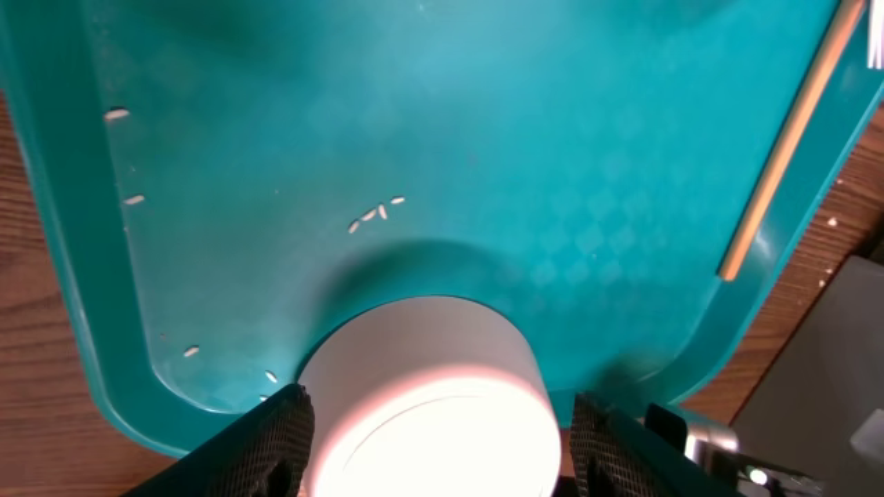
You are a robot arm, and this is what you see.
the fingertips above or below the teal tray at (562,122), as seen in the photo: Below
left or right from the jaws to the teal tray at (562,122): Right
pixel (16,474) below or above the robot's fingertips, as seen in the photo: Below
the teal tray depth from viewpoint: 16.9 centimetres
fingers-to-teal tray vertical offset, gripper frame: Up: 4.1 centimetres
